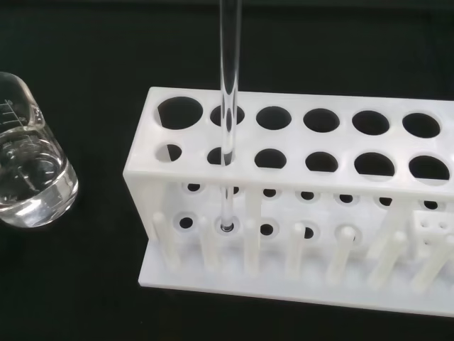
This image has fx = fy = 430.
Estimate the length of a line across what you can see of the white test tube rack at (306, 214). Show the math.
Actual span ≈ 13.2 cm
Opposite edges: (283, 299), (301, 94)
Span in pixels = sqrt((301 - 283)^2 + (299 - 94)^2) = 206 px
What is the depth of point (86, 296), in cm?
29.2
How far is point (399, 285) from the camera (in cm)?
28.2
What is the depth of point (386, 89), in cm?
39.4
